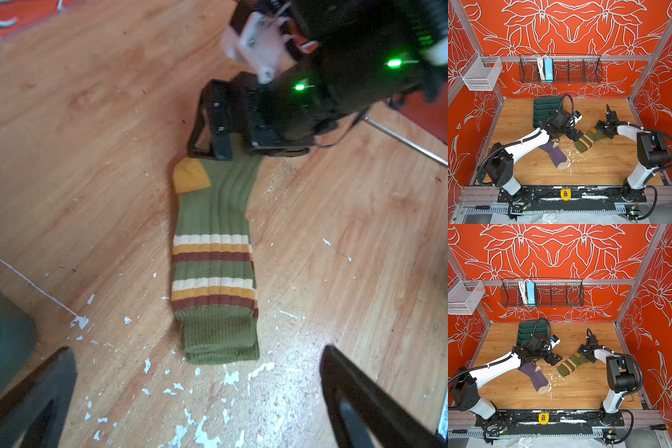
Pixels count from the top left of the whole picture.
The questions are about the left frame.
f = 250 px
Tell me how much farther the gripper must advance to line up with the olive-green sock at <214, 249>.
18 centimeters along the approach axis.

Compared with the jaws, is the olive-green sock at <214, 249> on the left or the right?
Right, no doubt.

